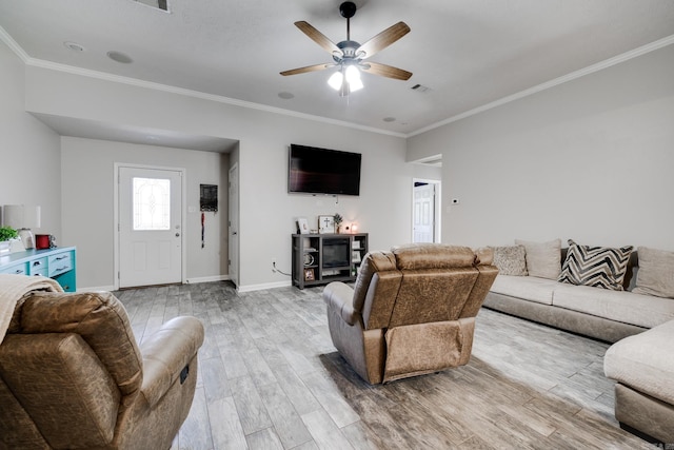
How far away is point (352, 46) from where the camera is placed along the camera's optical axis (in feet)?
8.34

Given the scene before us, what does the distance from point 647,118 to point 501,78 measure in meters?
1.52

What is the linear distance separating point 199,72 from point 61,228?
3112 millimetres

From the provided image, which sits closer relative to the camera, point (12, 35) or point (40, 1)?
point (40, 1)

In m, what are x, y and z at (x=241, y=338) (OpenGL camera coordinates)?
(-0.92, -1.10, -2.82)

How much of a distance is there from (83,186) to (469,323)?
5425 mm

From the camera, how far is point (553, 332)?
2.99 metres

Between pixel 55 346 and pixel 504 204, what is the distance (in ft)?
16.0

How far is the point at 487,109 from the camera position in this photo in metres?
4.59

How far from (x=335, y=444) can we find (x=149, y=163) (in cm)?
495

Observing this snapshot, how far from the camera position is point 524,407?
1.80 meters

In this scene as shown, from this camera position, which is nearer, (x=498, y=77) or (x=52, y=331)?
(x=52, y=331)

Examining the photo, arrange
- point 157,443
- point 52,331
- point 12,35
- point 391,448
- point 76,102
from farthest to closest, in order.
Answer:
1. point 76,102
2. point 12,35
3. point 391,448
4. point 157,443
5. point 52,331

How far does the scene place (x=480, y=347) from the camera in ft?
8.65

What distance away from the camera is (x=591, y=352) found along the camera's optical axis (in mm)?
2553

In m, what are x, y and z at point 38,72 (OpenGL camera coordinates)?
(-3.43, 1.76, -3.36)

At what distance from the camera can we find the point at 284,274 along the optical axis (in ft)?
16.3

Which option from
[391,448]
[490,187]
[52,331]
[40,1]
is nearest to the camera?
[52,331]

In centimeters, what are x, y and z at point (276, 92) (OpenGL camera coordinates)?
(-86, 188, -413)

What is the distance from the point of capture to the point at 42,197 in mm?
3668

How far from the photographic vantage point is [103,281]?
4.55m

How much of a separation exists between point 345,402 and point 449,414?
2.03ft

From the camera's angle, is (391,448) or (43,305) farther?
(391,448)
